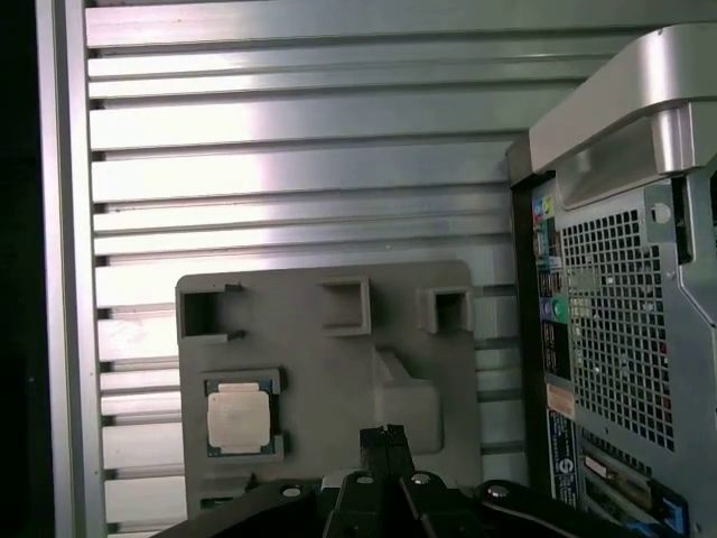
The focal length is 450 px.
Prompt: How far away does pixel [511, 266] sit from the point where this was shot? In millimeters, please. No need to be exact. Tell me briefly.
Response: Depth: 340 millimeters.

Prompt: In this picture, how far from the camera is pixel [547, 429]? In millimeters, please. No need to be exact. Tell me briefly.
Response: Estimated at 319 millimeters.

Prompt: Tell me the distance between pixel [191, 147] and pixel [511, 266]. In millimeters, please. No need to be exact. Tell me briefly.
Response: roughly 261 millimeters

